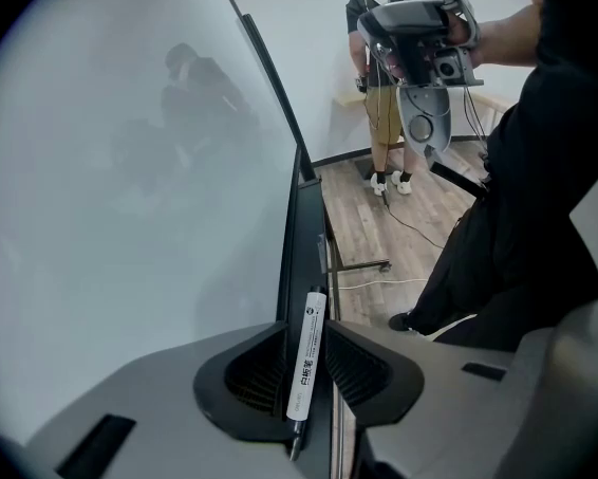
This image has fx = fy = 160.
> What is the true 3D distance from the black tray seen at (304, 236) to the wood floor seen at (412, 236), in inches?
42.7
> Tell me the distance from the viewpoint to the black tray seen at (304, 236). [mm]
199
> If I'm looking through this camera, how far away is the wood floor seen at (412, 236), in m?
0.957
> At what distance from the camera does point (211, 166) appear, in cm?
10.1
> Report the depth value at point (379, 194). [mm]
1257
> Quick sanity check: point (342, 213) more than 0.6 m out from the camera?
Yep
